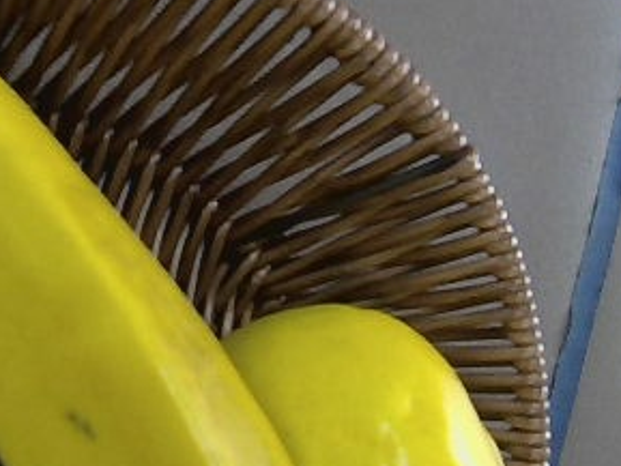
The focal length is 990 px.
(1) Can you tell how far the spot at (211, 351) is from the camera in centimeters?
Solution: 13.3 cm
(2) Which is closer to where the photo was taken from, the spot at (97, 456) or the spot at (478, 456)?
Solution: the spot at (97, 456)
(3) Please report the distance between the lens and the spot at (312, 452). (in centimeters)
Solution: 15.7 cm
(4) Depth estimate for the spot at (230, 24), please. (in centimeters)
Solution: 18.0 cm
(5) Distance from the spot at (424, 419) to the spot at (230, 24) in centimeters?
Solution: 7.7 cm
